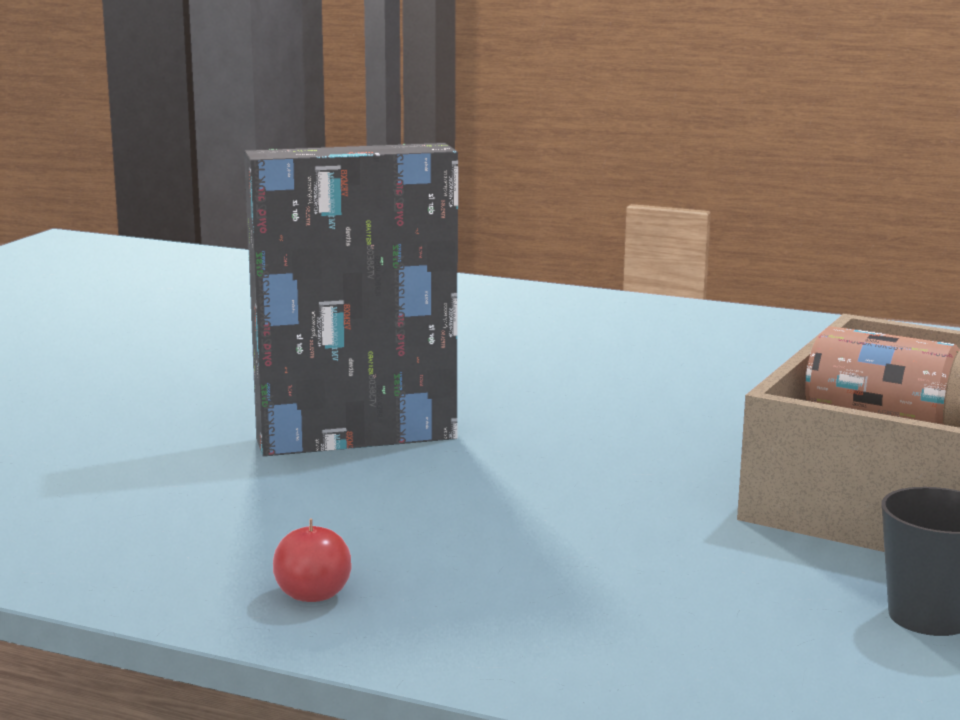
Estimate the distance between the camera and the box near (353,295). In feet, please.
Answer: around 4.8 feet
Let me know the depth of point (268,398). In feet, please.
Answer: around 4.8 feet
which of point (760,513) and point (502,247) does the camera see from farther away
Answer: point (502,247)
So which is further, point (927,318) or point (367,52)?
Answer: point (927,318)
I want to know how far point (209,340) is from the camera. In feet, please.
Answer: around 6.1 feet
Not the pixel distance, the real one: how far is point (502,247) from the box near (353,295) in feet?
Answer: around 10.1 feet
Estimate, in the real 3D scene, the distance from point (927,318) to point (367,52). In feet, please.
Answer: around 7.3 feet
